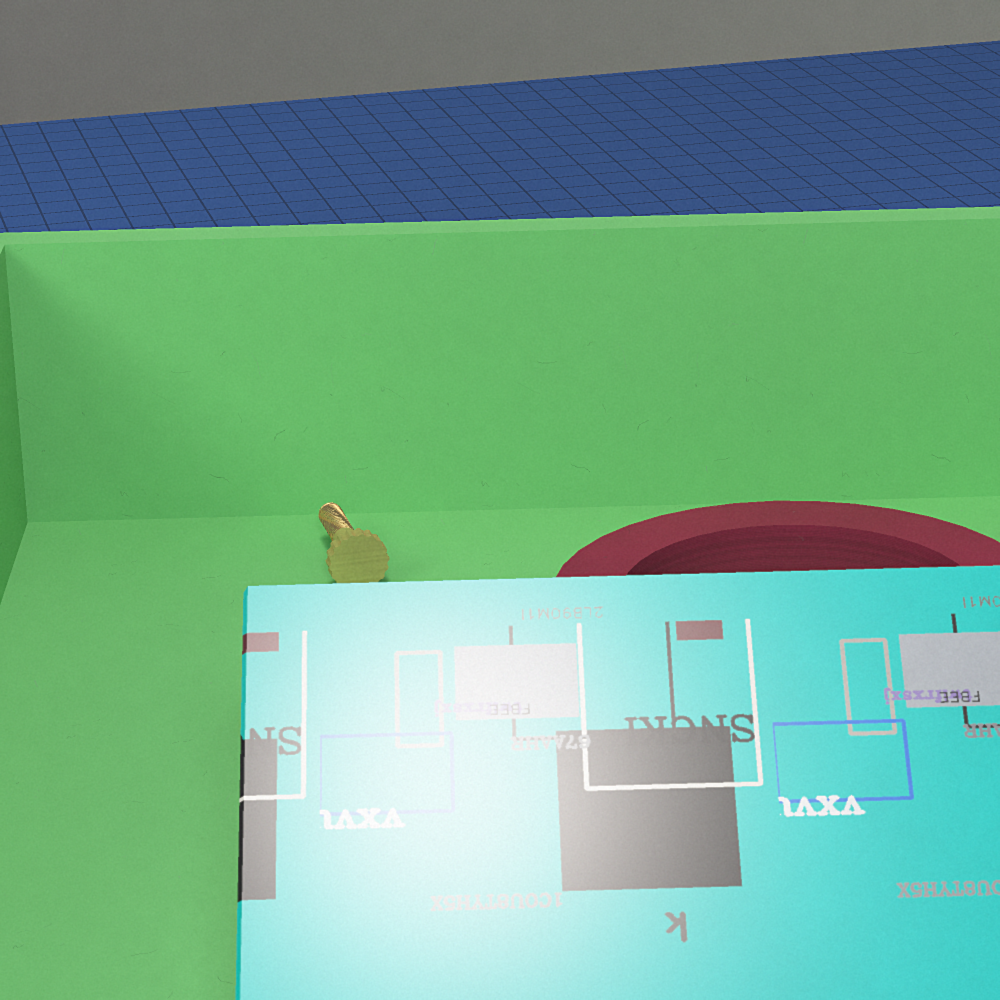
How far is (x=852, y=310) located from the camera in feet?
2.505

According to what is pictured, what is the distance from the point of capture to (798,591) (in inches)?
20.30

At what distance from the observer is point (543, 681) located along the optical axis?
1.663 ft

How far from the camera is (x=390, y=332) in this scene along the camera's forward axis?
763 millimetres

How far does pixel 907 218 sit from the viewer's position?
757 mm

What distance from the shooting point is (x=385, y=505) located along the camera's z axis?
78.0 cm

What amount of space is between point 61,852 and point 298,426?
0.601ft

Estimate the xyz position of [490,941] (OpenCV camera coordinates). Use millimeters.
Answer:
(-1, 68, 482)

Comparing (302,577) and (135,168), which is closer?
(302,577)

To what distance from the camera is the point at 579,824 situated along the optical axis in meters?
0.493

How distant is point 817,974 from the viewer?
47.9 cm

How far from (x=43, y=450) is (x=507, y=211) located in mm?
303

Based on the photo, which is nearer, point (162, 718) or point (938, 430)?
point (162, 718)

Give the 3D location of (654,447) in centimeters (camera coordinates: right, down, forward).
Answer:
(3.8, -1.3, 77.5)

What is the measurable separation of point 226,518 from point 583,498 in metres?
0.089

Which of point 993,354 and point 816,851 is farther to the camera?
point 993,354

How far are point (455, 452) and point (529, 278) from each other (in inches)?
1.91
